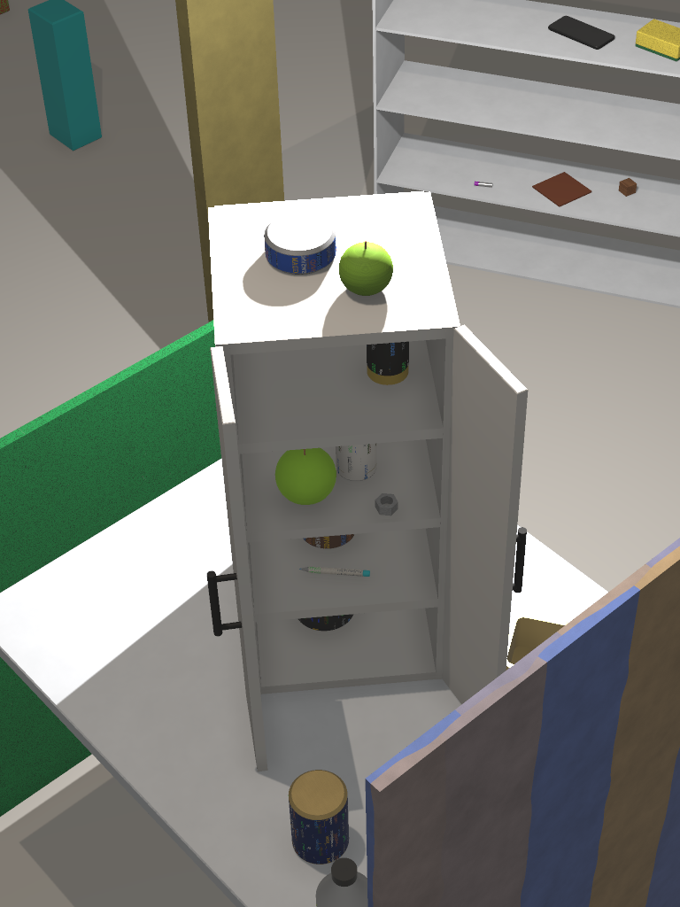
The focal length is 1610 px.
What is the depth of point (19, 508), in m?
2.526
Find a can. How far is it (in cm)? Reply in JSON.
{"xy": [300, 243], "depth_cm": 188.6}
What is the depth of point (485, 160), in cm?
401.3
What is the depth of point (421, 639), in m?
2.302
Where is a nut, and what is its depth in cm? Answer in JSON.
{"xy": [386, 500], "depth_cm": 205.8}
